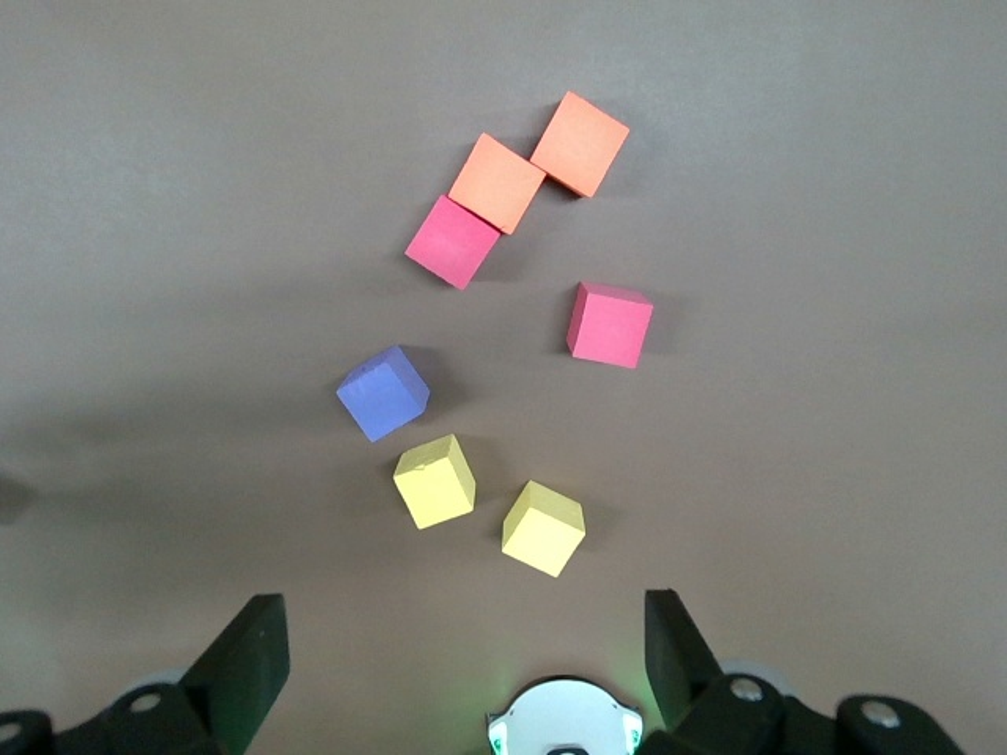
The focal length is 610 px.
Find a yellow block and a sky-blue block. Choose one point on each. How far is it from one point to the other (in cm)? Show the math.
Yellow block: at (435, 480), depth: about 58.8 cm
Sky-blue block: at (386, 394), depth: about 55.8 cm
Difference in the image plane: about 9.4 cm
Depth difference = 58.8 - 55.8 = 3.0 cm
Distance = sqrt(difference in the image plane^2 + depth difference^2) = sqrt(9.4^2 + 3.0^2) = 9.9 cm
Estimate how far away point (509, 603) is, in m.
0.701
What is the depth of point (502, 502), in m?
0.661
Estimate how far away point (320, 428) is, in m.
0.638
